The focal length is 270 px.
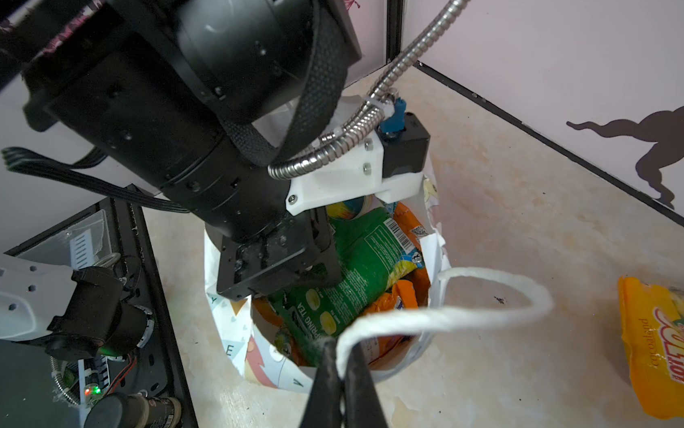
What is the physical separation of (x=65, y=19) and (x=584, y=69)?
2.093 feet

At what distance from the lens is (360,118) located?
4.99 inches

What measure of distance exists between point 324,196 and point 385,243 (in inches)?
4.66

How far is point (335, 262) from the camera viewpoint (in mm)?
207

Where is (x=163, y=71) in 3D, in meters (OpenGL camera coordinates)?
(-0.072, 0.054, -0.107)

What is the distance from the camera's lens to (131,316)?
0.383m

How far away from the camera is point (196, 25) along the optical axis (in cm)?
8.8

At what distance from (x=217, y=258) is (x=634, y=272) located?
21.04 inches

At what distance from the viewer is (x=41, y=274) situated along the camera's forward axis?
272 millimetres

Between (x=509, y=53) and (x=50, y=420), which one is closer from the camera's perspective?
(x=50, y=420)

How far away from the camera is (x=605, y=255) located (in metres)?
0.402

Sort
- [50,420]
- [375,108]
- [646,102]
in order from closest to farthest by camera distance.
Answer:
[375,108] < [50,420] < [646,102]

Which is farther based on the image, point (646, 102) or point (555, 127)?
point (555, 127)

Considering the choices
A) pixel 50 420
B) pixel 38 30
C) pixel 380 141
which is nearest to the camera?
pixel 38 30

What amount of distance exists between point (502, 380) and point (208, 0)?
0.434 metres

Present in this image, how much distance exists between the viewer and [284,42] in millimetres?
91

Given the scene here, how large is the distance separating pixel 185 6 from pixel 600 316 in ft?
1.686

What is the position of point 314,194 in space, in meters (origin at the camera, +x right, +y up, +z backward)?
(-0.016, 0.011, -0.158)

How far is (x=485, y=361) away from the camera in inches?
14.00

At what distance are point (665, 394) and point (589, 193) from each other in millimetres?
283

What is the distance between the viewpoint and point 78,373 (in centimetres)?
40.2

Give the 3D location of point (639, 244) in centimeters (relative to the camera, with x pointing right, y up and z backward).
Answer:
(43.6, -4.1, -40.4)

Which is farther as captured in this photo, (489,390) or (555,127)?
(555,127)
